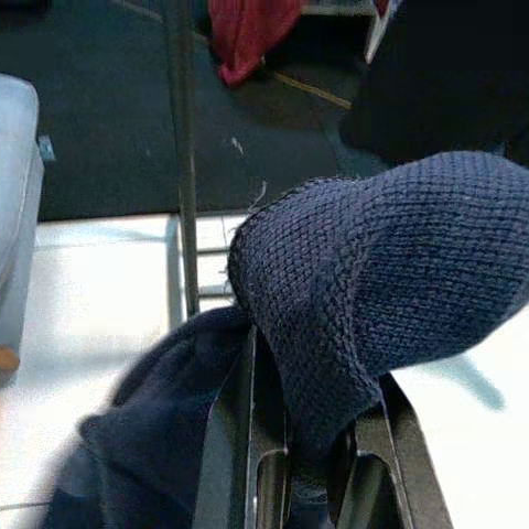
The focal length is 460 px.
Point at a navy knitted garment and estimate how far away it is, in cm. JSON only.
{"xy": [384, 272], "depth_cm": 6.4}
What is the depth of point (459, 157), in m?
0.069
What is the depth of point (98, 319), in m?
0.961
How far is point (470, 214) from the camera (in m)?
0.063
